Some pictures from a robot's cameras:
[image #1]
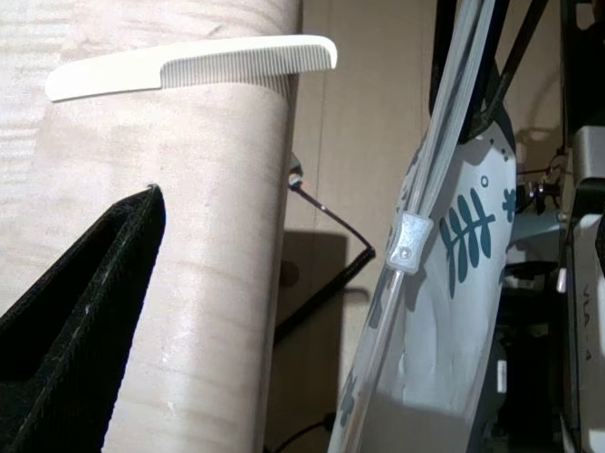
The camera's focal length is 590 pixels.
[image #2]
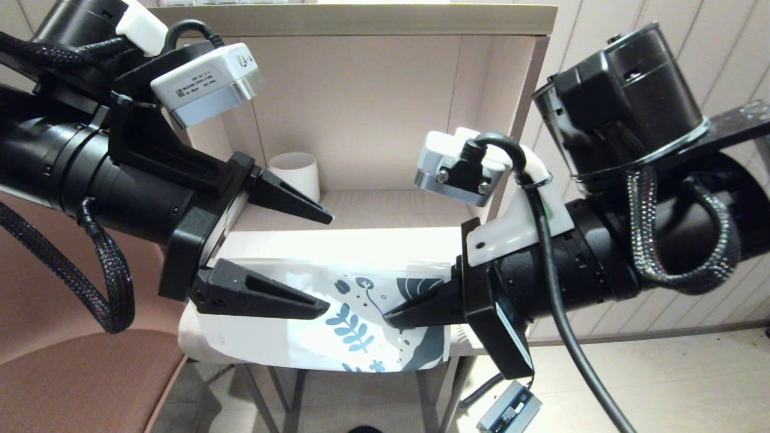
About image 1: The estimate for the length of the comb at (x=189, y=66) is 170mm.
